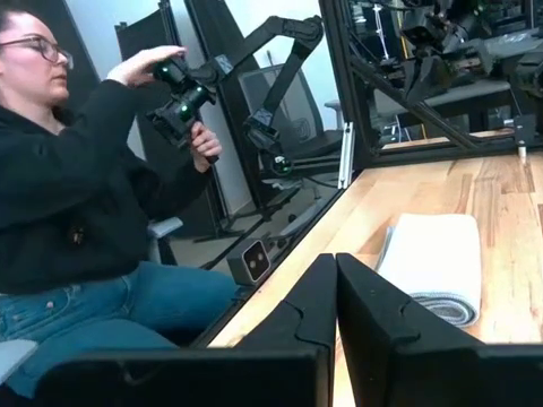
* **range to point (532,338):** 10 in
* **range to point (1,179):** 23 in
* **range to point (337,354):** 12 in
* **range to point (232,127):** 101 in
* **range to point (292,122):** 85 in
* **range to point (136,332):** 26 in
